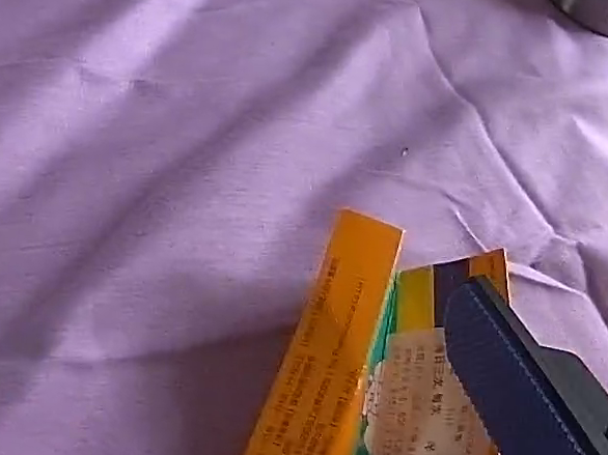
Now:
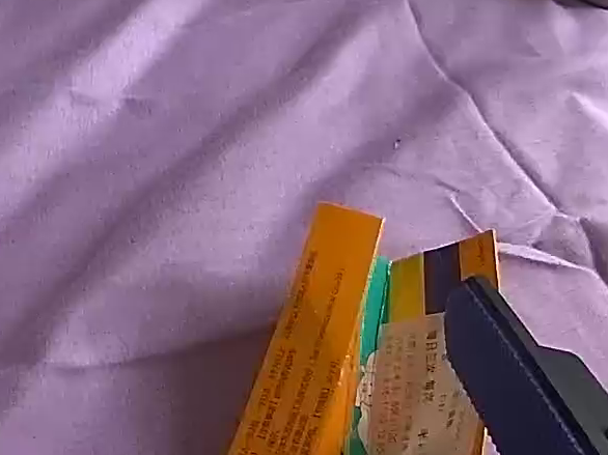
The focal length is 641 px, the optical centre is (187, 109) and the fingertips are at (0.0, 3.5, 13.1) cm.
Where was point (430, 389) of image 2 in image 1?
[437, 402]
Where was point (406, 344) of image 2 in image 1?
[414, 356]
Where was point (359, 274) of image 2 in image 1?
[379, 283]
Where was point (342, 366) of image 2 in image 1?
[359, 376]
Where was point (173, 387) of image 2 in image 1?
[181, 387]
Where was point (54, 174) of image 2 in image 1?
[59, 155]
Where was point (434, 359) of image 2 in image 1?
[442, 372]
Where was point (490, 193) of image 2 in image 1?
[492, 209]
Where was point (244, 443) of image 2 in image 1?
[258, 449]
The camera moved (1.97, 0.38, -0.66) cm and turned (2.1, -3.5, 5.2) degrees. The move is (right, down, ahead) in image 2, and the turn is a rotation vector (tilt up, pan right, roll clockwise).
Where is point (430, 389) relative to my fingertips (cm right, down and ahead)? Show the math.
Match in image 1: (437, 402)
Lens distortion: too large to triangulate
Depth ≈ 15.0 cm
Right of the camera ≈ 6.5 cm
Down from the camera ≈ 7.5 cm
Offset = (right, down, depth) - fingertips = (6.5, 7.5, 15.0) - (0.0, 3.5, 13.1) = (6.5, 4.0, 1.9) cm
Would the fingertips close on that exact spot? no
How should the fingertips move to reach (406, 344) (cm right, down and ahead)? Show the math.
Match in image 1: (414, 356)
Lens distortion: too large to triangulate
Depth ≈ 16.7 cm
Right of the camera ≈ 6.3 cm
Down from the camera ≈ 6.7 cm
Offset = (right, down, depth) - fingertips = (6.3, 6.7, 16.7) - (0.0, 3.5, 13.1) = (6.3, 3.2, 3.6) cm
Would the fingertips close on that exact spot? no
